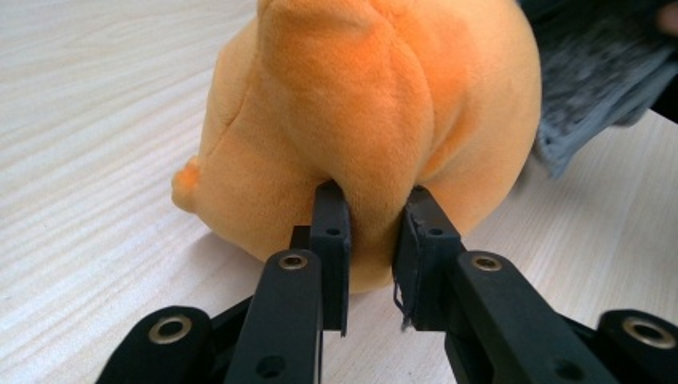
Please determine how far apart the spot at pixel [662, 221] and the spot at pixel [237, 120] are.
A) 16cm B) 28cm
B
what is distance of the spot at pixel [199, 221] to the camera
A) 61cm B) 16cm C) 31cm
B
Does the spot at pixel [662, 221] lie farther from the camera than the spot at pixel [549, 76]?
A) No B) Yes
B
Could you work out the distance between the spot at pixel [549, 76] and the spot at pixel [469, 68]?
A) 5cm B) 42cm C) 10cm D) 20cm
C
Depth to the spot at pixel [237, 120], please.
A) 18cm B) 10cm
B
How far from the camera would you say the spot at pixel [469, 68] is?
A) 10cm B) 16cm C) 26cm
A
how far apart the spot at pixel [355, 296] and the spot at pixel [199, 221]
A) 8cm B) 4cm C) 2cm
A
